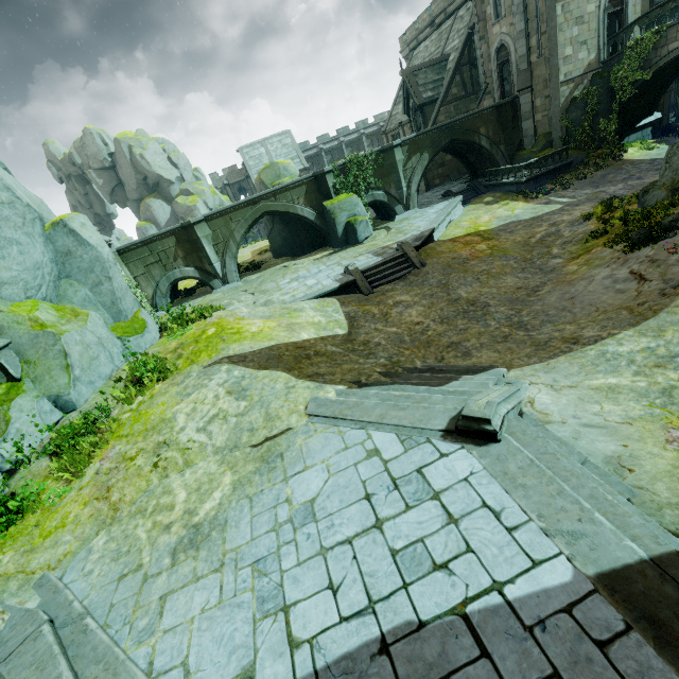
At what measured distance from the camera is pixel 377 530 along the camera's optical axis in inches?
194

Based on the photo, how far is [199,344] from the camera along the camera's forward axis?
1208 cm

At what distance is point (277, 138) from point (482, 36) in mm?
34774

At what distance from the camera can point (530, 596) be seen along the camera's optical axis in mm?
3693

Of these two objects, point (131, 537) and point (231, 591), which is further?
point (131, 537)

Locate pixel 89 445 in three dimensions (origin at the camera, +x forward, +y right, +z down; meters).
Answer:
(8.80, -6.47, 2.74)

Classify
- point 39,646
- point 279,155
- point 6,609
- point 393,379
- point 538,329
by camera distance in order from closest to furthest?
point 39,646
point 6,609
point 393,379
point 538,329
point 279,155

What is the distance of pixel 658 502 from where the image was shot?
4441 millimetres

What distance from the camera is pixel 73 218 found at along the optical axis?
1244 centimetres

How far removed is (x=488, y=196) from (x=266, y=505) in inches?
1045

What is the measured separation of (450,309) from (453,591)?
963 centimetres

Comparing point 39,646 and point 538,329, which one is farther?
point 538,329

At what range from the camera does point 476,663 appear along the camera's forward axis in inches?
134

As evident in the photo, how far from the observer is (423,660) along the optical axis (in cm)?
354

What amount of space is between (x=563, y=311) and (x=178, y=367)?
39.8 feet

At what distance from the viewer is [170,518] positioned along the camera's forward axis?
6.53 metres

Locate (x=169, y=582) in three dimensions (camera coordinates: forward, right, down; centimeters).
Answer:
(532, -267, 382)

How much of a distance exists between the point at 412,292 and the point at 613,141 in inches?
858

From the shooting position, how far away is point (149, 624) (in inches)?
191

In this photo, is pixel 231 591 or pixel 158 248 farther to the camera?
pixel 158 248

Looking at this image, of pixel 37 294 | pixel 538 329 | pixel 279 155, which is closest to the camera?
pixel 538 329

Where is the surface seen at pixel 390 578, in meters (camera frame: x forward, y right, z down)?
(4.31, 0.65, 3.04)

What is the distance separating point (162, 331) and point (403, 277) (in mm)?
11658
